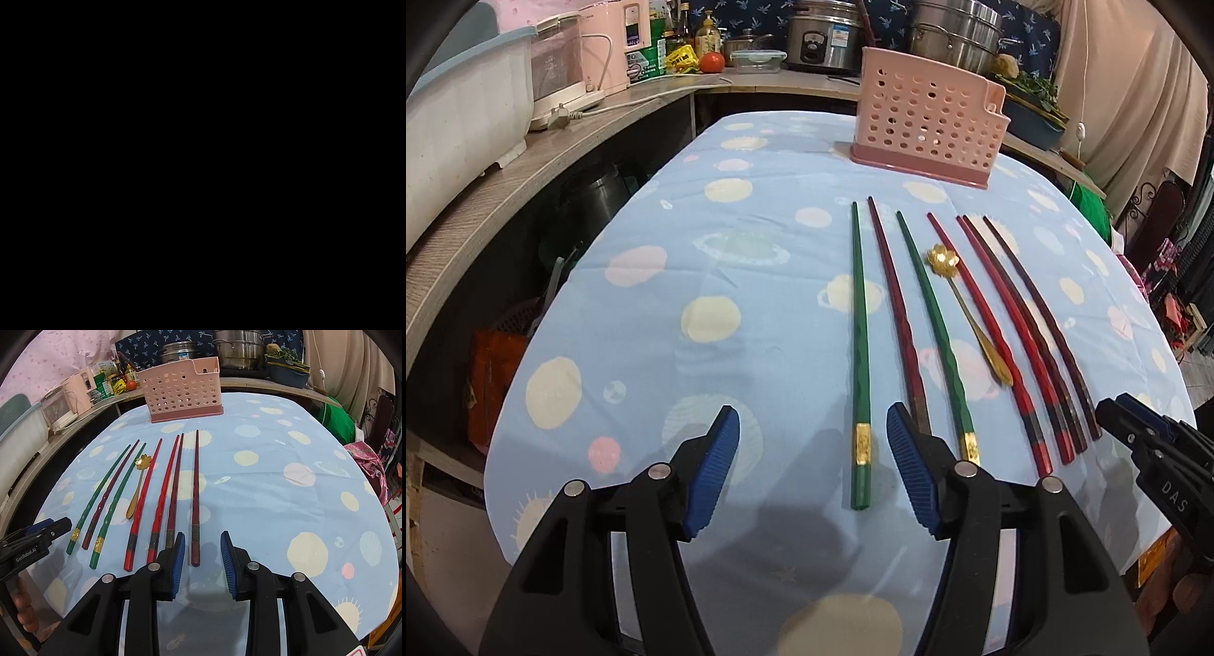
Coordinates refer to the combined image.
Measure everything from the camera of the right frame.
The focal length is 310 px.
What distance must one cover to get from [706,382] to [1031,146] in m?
0.898

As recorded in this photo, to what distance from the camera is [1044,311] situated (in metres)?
0.202

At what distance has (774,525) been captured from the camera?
112mm

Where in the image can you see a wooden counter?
(556, 145)

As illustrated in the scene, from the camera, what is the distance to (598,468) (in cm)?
11.5

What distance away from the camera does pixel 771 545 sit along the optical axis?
10.6cm

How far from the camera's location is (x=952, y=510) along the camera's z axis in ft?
0.205

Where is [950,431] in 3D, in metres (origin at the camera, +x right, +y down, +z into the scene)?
(0.072, 0.053, 0.143)

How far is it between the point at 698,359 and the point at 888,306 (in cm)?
11.8

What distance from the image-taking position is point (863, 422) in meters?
0.143

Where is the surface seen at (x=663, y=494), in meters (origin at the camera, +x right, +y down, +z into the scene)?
(-0.038, 0.043, 0.066)

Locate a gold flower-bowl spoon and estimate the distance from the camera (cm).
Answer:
(968, 308), 19.8 cm

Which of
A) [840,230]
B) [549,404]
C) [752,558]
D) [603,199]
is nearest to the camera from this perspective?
[752,558]

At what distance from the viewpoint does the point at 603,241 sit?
0.707ft

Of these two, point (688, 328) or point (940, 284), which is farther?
point (940, 284)

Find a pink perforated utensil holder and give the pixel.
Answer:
(927, 119)

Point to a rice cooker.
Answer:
(822, 36)

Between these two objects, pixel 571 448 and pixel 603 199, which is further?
pixel 603 199

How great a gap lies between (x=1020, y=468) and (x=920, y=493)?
0.334 feet

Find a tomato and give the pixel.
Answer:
[711, 61]

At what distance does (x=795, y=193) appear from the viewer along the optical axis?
269 millimetres

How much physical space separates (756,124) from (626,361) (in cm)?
43.5
